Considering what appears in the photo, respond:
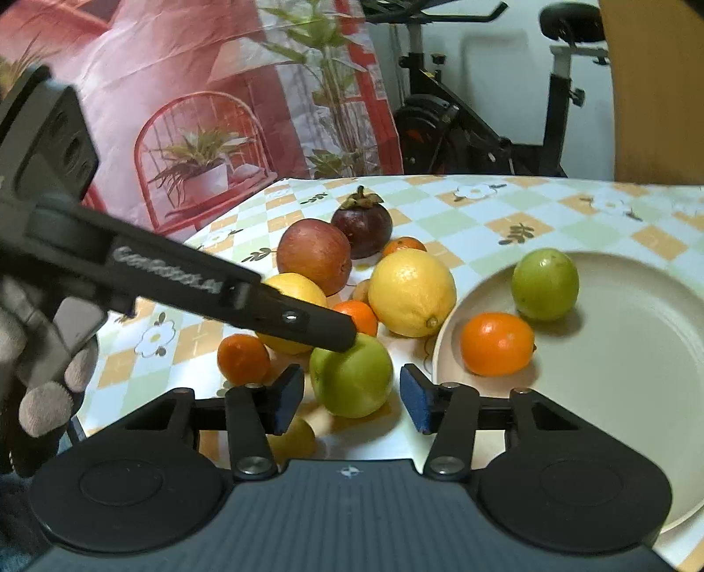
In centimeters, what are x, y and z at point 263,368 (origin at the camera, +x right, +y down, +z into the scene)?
(-5.5, 5.1, 20.4)

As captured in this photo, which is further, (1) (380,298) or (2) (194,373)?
(2) (194,373)

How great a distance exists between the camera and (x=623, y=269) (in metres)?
0.17

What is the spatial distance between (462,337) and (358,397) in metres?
0.07

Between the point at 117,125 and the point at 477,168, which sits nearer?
the point at 117,125

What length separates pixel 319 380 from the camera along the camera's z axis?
138 millimetres

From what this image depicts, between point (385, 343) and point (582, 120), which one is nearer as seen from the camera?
point (385, 343)

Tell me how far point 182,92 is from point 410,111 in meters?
0.81

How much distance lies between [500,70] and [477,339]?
1295 mm

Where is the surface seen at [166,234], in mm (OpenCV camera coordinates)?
(-544, -166, 862)

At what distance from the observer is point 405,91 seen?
1237 mm

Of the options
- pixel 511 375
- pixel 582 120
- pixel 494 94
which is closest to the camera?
pixel 511 375

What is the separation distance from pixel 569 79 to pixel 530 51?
1.221 feet

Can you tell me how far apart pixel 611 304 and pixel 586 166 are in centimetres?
107.6

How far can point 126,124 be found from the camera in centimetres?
66.9

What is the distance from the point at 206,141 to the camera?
82.5cm

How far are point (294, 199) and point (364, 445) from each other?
461 millimetres

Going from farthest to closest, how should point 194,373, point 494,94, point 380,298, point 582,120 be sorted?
point 494,94 > point 582,120 > point 194,373 > point 380,298

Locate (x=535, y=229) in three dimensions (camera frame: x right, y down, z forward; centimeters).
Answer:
(18.2, -5.9, 28.0)

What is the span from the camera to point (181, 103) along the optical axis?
73.4 centimetres

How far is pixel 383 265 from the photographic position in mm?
202

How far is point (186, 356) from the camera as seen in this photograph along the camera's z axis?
260 millimetres

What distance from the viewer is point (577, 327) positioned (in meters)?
0.17
